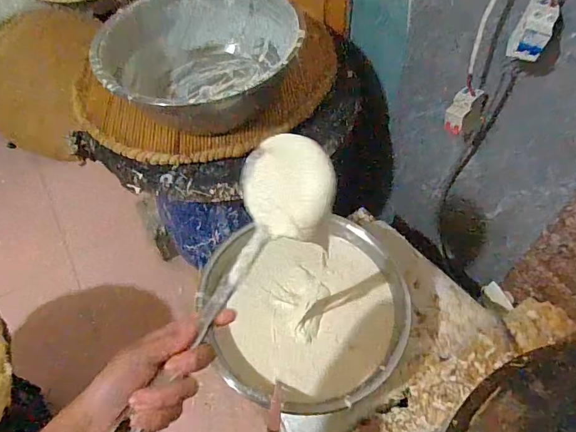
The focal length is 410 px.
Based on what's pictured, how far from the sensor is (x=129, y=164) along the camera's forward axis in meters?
0.809

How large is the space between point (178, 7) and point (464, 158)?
0.702m

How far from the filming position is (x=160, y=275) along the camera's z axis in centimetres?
150.2

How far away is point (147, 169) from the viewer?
0.801 metres

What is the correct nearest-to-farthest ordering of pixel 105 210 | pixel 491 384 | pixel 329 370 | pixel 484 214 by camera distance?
pixel 491 384 → pixel 329 370 → pixel 484 214 → pixel 105 210

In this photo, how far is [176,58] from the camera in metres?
0.923

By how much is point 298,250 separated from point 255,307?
143 mm

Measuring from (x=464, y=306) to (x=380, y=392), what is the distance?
251 mm

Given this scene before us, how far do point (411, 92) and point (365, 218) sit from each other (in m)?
0.299

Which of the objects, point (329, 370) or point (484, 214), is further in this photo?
point (484, 214)

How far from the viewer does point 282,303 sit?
77.0 centimetres

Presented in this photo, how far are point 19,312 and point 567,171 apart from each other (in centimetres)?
125.0

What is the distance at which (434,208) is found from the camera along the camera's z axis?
1.023 metres

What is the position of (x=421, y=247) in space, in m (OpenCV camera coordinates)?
(0.353, 0.083, 1.112)

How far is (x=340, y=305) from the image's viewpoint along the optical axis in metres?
0.768

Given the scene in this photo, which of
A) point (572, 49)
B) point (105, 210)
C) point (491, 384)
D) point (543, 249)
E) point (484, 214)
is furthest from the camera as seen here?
point (105, 210)

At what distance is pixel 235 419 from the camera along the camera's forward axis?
1160 millimetres

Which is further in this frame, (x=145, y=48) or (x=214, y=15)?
(x=214, y=15)

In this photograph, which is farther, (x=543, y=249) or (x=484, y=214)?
(x=484, y=214)

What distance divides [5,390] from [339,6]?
1.109 metres

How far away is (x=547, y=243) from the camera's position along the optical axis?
800mm

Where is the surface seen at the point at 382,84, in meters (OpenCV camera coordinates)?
(0.228, -0.317, 0.993)

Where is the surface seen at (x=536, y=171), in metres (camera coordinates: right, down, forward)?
(0.444, -0.080, 0.748)
